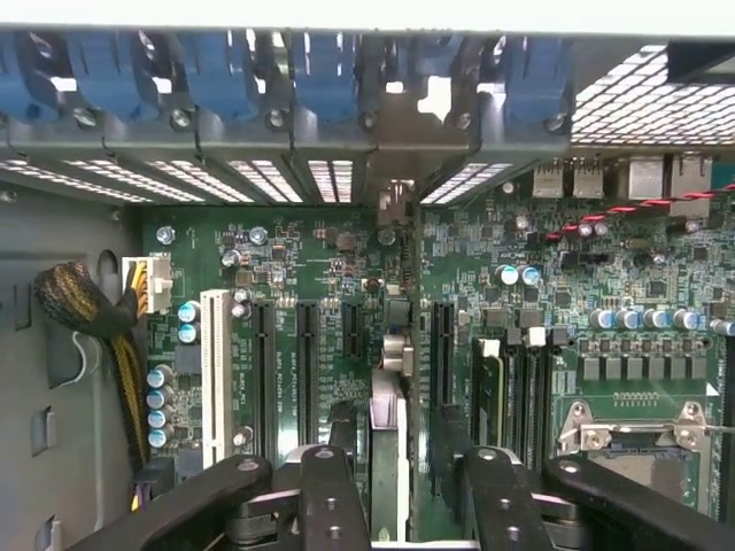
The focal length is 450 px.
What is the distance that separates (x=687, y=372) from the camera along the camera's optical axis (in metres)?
0.211

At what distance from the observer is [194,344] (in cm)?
20.4

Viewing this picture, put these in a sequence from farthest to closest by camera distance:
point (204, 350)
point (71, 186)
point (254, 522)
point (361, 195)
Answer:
point (204, 350) → point (361, 195) → point (71, 186) → point (254, 522)

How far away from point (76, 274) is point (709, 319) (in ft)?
0.880

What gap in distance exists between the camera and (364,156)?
10.9 centimetres

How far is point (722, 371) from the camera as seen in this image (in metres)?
0.217

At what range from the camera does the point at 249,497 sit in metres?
0.090

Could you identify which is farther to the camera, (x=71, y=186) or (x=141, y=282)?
(x=141, y=282)

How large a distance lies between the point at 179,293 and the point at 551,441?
0.188 m

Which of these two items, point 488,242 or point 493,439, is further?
point 488,242

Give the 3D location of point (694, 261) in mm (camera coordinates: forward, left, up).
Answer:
(214, -157, 10)

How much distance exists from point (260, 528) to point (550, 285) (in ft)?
0.556

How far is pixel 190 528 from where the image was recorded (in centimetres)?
8.0

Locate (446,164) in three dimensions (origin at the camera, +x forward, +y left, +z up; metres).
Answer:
(0.119, -0.021, 0.031)

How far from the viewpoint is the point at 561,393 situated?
0.214m

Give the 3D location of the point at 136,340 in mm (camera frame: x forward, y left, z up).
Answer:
(199, 102, -26)

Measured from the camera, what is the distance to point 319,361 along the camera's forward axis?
210 mm

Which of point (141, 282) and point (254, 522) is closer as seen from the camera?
point (254, 522)

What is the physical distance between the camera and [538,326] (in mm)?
205

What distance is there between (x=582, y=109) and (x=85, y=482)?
0.220m

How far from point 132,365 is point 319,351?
0.266 feet

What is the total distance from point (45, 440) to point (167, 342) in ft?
0.209

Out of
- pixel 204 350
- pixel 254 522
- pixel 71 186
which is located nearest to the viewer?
pixel 254 522
